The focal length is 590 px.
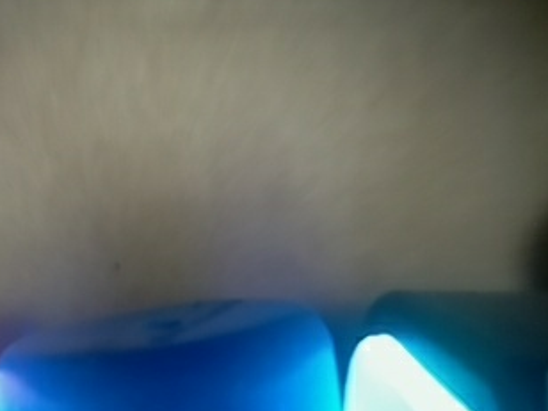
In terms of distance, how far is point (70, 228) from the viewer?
0.087 m

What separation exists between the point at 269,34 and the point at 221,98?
0.012 meters

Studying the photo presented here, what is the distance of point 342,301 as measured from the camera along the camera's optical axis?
97 millimetres

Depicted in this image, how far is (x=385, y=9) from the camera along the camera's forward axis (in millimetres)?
92

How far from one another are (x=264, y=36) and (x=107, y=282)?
0.045 metres

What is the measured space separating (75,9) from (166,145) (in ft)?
0.082

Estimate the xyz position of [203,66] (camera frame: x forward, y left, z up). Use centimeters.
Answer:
(8.9, 1.0, 2.1)

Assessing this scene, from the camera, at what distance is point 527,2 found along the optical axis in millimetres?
96

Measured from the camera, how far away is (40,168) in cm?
8.5

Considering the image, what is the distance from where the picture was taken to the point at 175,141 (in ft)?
0.294

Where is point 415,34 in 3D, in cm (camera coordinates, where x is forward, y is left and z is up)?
(9.4, -2.2, 2.6)

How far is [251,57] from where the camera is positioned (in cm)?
9.0

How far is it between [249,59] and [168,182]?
0.074 ft

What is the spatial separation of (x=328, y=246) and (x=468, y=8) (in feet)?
0.140

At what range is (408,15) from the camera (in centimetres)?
9.3

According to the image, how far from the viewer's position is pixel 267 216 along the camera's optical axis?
93mm

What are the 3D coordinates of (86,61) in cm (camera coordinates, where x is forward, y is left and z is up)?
(8.5, 2.8, 2.2)
